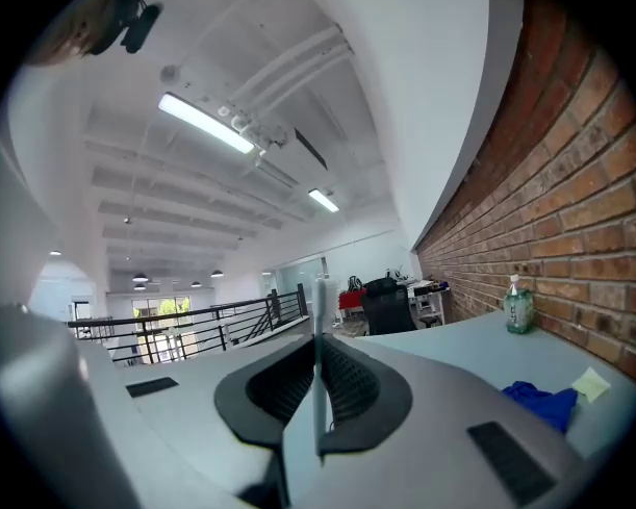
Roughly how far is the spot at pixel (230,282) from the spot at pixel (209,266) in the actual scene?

4 feet.

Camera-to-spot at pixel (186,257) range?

19 feet.

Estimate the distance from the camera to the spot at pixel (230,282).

20 feet.

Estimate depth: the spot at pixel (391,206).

14 feet.

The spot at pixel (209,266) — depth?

20 feet.

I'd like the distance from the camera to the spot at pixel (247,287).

19 feet.

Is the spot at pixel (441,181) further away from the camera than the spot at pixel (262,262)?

No.

